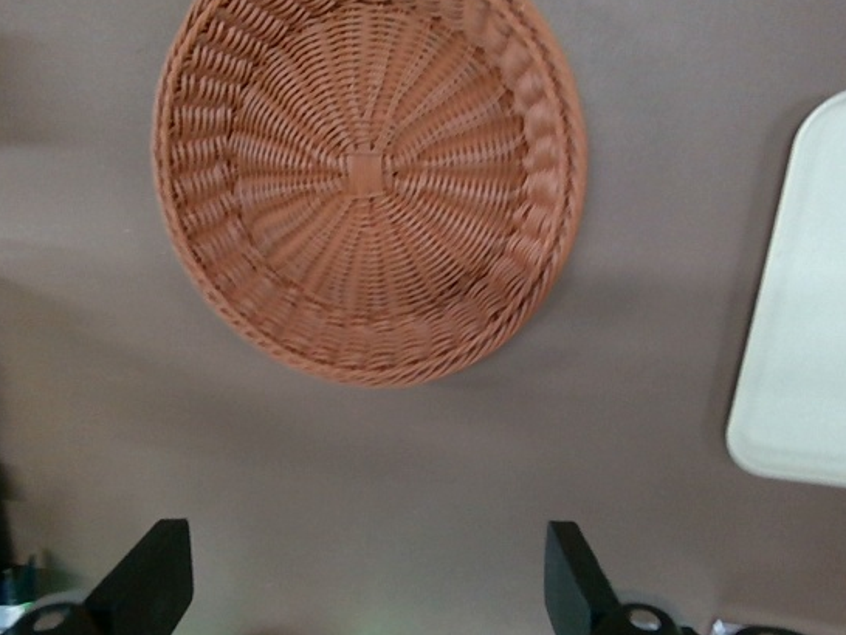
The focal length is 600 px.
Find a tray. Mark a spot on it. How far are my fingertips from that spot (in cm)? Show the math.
Where the fingertips would meet: at (373, 527), depth ≈ 16.3 cm
Tray: at (831, 312), depth ≈ 40.8 cm
Forward = object depth - fingertip depth = 40.8 - 16.3 = 24.5 cm
Right of the fingertips ≈ 29.4 cm
Down from the fingertips ≈ -6.8 cm
Total distance = √(forward² + right² + down²) = √(24.5² + 29.4² + (-6.8)²) = 38.9 cm
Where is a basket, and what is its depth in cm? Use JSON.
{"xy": [367, 164], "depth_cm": 42.5}
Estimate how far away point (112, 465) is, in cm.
58.2
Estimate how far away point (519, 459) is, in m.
0.491
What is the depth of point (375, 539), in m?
0.546
